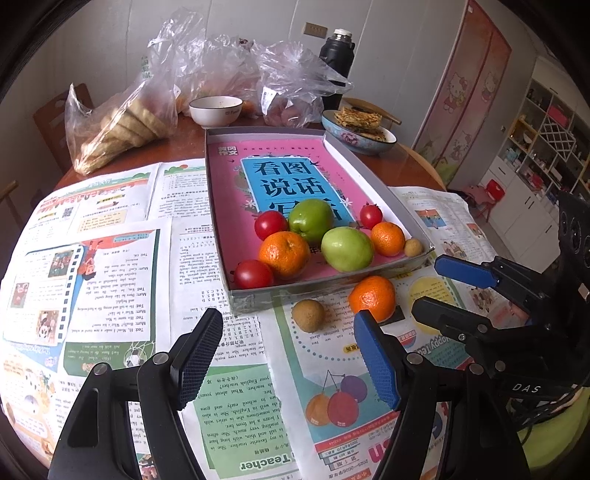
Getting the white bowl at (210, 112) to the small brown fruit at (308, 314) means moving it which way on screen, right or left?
Right
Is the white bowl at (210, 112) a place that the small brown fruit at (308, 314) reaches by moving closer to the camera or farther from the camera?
Farther
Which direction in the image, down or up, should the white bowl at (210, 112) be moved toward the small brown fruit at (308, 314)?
Down
